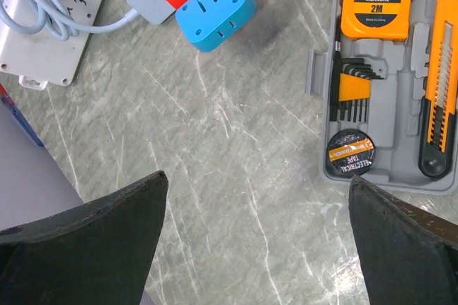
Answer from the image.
**Scanning the picture left to right like English text, which would you reach first, the light-blue moulded plug or the long white power strip? Return JSON.**
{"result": "the long white power strip"}

**Project the centers of the light-blue moulded plug and the long white power strip onto the image's horizontal axis. Which end of the resulting interval, left or right, comes from the long white power strip? Return JSON.**
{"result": "left"}

**Cropping in from just one edge, from which edge, bottom or top, would the light-blue moulded plug survive longer than the long white power strip? Return JSON.**
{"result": "bottom"}

